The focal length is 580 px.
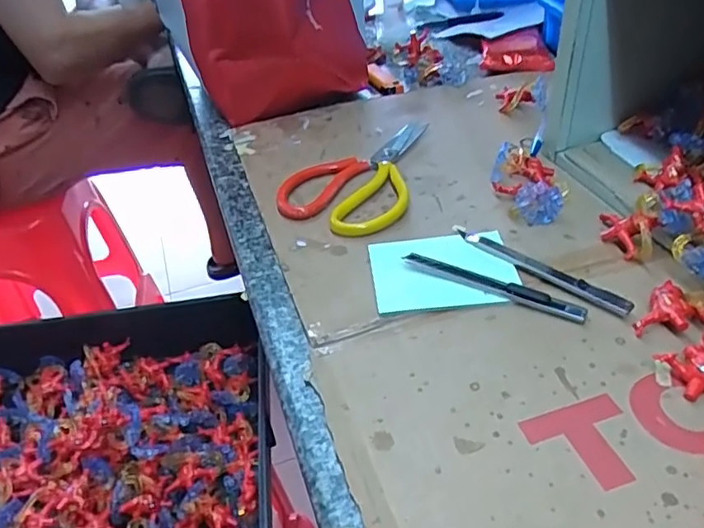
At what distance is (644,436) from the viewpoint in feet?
1.019

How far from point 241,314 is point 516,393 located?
0.410 m

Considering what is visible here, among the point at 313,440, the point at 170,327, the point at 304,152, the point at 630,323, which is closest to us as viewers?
the point at 313,440

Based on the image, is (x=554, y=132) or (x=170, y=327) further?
(x=170, y=327)

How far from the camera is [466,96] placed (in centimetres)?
65.3

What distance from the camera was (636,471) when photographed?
29.4cm

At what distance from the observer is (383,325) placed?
38.3 cm

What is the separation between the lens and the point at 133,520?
1.683 feet

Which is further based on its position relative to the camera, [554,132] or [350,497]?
[554,132]

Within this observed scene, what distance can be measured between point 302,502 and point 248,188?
84.9 centimetres

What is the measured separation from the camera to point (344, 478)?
0.307 metres

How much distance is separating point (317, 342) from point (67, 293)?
93.9 centimetres

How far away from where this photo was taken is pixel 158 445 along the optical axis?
0.574 meters

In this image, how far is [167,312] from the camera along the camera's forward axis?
66.9cm

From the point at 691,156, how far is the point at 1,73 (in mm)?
1004

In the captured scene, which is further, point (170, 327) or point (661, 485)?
point (170, 327)

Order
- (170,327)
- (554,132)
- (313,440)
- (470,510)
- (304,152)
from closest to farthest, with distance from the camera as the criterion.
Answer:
(470,510) → (313,440) → (554,132) → (304,152) → (170,327)

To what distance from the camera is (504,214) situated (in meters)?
0.476

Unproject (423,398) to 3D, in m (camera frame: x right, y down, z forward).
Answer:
(0.041, 0.077, 0.337)

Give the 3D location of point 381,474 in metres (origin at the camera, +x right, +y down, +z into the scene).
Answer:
(0.015, 0.109, 0.302)

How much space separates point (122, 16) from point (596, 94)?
70.9 centimetres

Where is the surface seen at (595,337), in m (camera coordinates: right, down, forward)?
(0.152, 0.045, 0.364)

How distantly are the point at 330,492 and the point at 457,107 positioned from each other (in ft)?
1.501
